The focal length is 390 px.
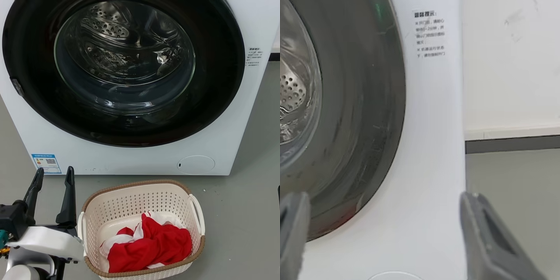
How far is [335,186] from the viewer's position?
0.469 metres

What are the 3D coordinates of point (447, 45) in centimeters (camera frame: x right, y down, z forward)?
(2.6, -9.8, 42.0)

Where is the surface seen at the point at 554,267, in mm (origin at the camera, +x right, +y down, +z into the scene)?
(260, 249, 762)

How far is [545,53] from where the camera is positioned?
102.9 centimetres

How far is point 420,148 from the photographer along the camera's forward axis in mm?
479

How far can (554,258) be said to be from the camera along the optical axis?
0.786 metres

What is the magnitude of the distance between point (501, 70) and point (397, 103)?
696mm

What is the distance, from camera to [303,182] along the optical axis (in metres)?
0.482

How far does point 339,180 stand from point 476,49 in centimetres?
67.0

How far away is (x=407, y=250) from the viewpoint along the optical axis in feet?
1.852

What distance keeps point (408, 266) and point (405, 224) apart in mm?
85

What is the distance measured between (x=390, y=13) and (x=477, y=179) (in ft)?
2.423

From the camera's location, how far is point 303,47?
18.71 inches

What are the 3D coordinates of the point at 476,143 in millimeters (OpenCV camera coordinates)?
(157, 13, 1150)

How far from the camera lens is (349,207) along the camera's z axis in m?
0.477

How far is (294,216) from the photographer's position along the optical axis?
0.098 m

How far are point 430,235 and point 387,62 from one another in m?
0.271
